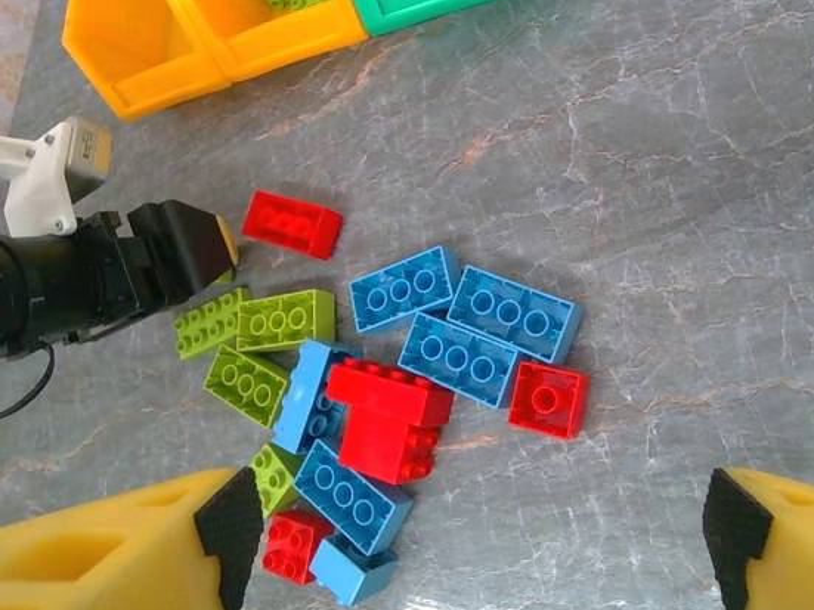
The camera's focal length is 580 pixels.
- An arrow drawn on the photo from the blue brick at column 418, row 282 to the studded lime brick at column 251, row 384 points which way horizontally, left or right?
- left
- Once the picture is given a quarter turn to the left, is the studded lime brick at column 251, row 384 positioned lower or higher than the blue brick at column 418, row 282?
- lower
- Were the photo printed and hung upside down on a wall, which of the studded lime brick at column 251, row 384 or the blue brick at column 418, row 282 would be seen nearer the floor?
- the blue brick
